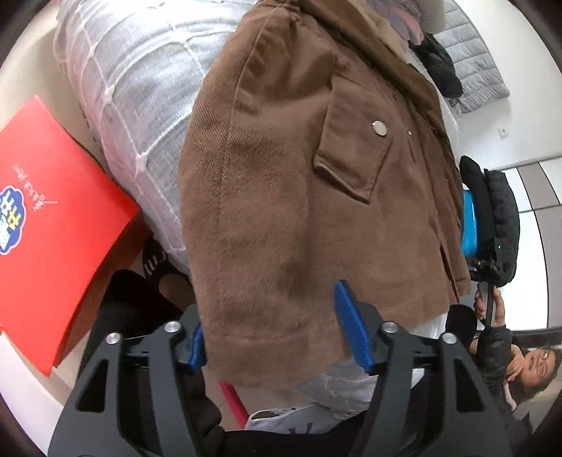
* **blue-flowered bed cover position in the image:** Can't see any blue-flowered bed cover
